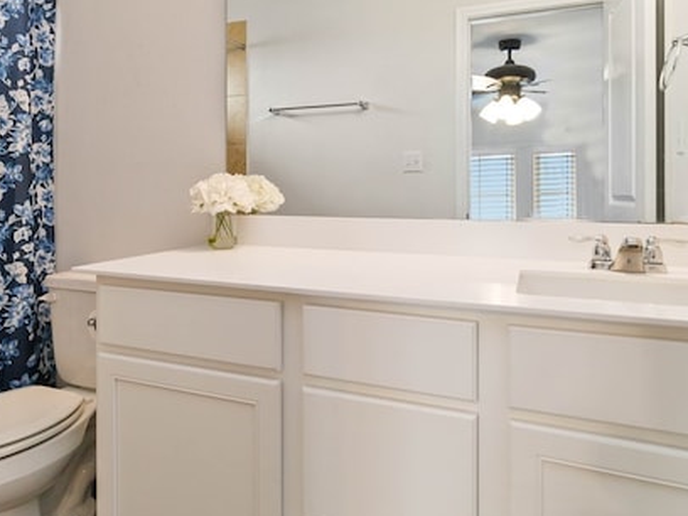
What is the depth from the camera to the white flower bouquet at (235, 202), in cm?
155.4
